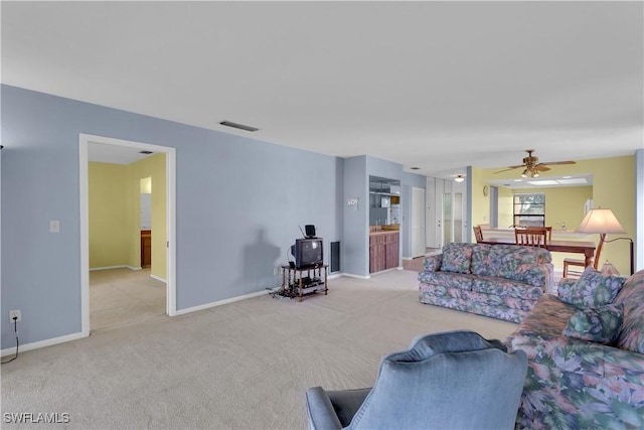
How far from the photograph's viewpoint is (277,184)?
5.40m

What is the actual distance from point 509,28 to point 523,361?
6.23ft

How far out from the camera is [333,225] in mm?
6559

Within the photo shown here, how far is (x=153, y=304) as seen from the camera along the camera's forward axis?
4.54 metres

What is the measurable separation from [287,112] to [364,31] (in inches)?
69.7

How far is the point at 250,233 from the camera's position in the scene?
4.99 meters

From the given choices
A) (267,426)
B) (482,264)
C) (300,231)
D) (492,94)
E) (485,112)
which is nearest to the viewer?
(267,426)

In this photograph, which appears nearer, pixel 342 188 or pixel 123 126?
pixel 123 126

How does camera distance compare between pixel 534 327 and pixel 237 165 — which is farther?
pixel 237 165

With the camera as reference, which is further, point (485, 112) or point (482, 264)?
point (482, 264)

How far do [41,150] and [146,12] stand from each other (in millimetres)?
2221

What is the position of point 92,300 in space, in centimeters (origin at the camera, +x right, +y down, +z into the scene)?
(-340, 126, 475)

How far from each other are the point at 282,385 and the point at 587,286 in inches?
118

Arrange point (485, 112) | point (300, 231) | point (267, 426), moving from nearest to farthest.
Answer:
point (267, 426) < point (485, 112) < point (300, 231)

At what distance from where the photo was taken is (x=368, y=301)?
477 cm

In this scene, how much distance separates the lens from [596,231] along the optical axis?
4.16m

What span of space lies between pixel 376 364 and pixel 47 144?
3758 millimetres

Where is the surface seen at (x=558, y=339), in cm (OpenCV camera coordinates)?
(131, 69, 177)

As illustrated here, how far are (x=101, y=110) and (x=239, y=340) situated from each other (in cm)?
289

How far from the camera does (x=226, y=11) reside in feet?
5.95

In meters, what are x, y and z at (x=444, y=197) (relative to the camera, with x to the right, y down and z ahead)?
(3.95, -0.55, 10.39)

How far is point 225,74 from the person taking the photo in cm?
266

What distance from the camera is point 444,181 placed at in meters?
10.3
